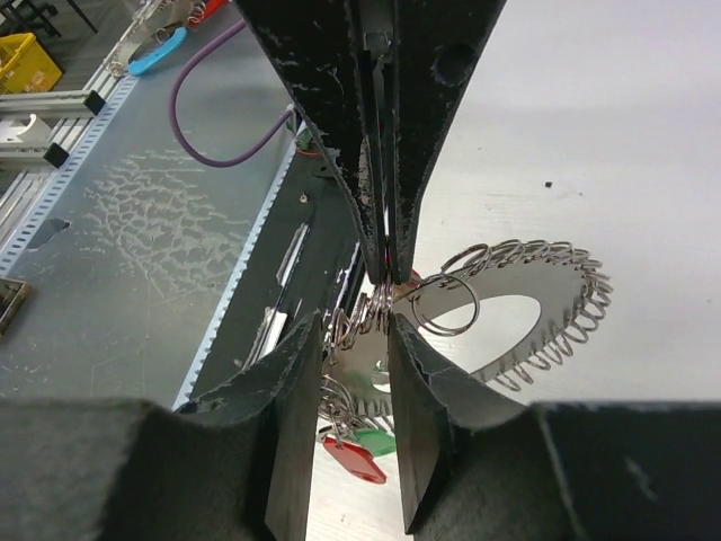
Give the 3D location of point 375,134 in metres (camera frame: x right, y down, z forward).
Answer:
(0.003, -0.031, 0.099)

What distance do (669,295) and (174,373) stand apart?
42.7cm

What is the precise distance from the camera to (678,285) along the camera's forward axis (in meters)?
0.329

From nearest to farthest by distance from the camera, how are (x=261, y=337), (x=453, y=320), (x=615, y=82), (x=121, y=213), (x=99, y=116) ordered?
(x=453, y=320), (x=261, y=337), (x=615, y=82), (x=121, y=213), (x=99, y=116)

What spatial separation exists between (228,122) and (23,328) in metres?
0.346

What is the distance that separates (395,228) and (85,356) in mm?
458

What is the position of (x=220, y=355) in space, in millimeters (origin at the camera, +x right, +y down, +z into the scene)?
(-131, 78, 411)

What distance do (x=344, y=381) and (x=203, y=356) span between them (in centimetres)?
27.3

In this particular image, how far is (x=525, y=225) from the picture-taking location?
38.8 cm

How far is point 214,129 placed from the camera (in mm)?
577

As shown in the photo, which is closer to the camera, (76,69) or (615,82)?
(615,82)

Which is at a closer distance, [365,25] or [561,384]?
[365,25]

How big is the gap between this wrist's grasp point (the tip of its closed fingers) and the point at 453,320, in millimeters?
226

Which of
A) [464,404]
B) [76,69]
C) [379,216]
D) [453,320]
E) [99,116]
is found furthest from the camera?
[76,69]

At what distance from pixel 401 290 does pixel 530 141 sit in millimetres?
344

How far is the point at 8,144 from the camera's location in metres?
0.664

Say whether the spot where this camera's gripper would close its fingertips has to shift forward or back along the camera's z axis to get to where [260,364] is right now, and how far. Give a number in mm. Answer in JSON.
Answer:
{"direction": "back", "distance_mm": 52}

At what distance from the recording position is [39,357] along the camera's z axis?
47.2cm

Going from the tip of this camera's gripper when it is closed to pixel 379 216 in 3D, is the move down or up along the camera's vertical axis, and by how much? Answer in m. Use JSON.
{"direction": "up", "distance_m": 0.032}

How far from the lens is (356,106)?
89mm

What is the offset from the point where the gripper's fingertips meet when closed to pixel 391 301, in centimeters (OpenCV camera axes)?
(1.3, -0.7, 0.4)

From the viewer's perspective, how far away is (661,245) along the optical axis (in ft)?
1.137

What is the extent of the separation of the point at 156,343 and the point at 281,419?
1.386 feet

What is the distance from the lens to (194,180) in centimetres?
53.9

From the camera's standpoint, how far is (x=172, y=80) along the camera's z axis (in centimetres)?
66.1

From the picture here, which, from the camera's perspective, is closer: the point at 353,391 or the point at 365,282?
the point at 353,391

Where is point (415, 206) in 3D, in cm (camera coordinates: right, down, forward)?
(1.4, -1.7, 11.6)
